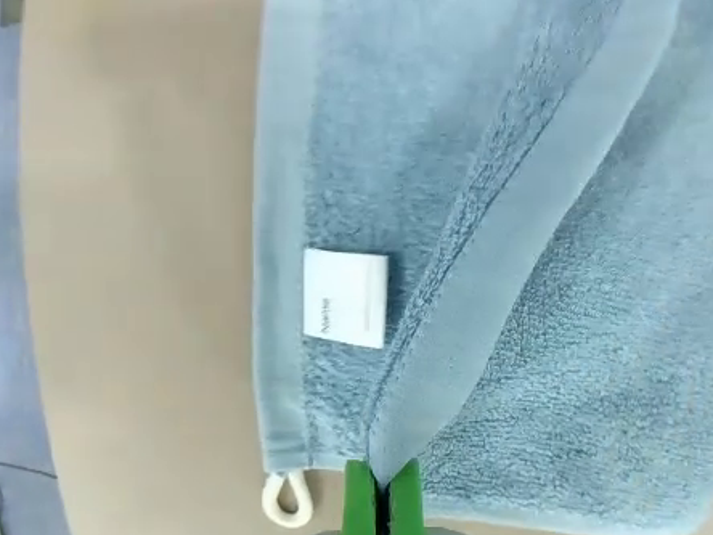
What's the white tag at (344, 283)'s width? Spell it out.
Three centimetres
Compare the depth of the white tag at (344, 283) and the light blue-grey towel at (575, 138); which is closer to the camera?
The light blue-grey towel
